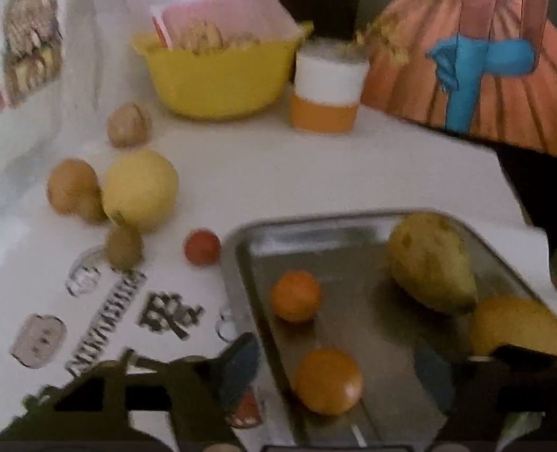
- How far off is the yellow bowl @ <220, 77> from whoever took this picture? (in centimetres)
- Somewhere near 38.5 cm.
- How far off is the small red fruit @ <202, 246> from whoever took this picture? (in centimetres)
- Somewhere near 25.1 cm.
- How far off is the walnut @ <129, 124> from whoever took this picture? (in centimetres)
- Somewhere near 36.9 cm.
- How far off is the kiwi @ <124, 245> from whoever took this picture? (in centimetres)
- Somewhere near 23.9 cm.
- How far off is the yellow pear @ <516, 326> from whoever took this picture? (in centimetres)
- Somewhere near 16.6 cm.
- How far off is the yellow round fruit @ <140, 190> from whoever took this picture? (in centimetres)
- Somewhere near 25.3 cm.
